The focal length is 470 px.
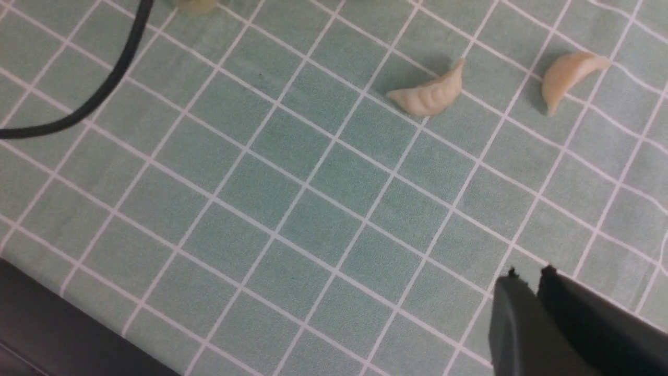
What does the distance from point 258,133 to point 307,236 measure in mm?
82

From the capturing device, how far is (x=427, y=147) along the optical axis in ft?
1.13

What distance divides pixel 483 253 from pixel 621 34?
0.21m

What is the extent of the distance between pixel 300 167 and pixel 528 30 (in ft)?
0.68

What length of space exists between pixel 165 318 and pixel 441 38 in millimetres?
282

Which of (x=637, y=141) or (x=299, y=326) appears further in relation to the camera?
(x=637, y=141)

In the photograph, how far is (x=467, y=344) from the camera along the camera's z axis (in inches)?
12.73

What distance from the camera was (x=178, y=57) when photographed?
34.6 cm

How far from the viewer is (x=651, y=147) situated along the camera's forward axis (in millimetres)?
358

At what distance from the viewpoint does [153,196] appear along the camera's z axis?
32.8cm

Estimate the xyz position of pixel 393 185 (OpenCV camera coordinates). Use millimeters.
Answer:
(35, -8, 339)

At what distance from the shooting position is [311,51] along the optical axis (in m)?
0.35

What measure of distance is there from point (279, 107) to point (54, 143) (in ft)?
0.52

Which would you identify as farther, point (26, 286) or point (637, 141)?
point (637, 141)

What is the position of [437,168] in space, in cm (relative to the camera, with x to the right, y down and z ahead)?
(6.7, -2.0, 34.3)

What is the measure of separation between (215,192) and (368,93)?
13.2 cm

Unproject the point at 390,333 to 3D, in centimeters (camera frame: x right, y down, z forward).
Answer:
(3.2, 9.3, 32.2)

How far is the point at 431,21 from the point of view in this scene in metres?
0.36

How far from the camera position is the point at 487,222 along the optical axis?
0.34 m

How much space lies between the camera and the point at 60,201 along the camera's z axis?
1.059 ft
